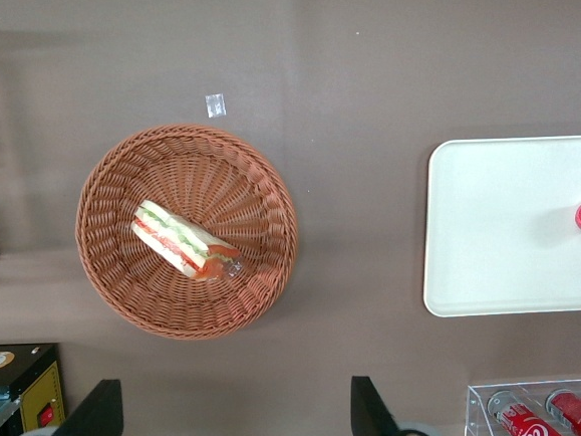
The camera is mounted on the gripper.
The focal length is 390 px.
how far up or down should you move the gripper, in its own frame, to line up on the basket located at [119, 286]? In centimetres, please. You'd move 7.7 centimeters down.
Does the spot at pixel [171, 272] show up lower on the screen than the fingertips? No.
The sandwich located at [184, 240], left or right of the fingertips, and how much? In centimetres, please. Best guess: 8.1 centimeters left.
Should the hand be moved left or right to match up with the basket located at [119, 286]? Left, that's it.
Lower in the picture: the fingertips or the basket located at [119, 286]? In the picture, the fingertips appear lower than the basket located at [119, 286].
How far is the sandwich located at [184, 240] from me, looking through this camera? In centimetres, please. Around 47.0 centimeters.
